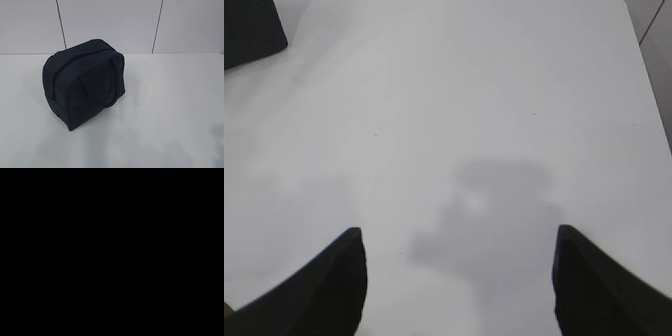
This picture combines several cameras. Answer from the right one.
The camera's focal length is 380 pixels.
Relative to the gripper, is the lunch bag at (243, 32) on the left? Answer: yes
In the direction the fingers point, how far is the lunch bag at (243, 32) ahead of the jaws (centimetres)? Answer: roughly 37.7 centimetres
